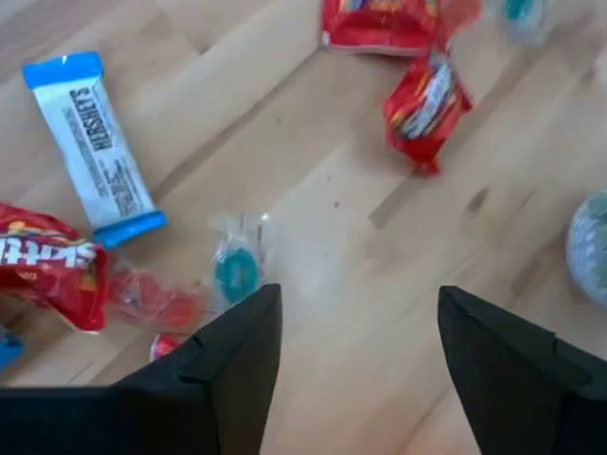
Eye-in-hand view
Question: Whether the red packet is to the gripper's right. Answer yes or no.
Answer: No.

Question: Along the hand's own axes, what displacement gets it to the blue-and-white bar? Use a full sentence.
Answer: The arm brings its fingertips to the blue-and-white bar by translating the gripper 4.7 in left, 1.1 in up and 3.9 in forward.

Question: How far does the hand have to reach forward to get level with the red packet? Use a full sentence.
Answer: The forward offset of the red packet from the gripper's fingertips along the gripper's axis is 2.2 in.

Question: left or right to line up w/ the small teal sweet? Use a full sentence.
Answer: Relative to the end effector, the small teal sweet falls on the left.

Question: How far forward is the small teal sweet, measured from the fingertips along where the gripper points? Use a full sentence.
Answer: Looking down the gripper's axis, the fingertips are behind the small teal sweet by 4.2 in.

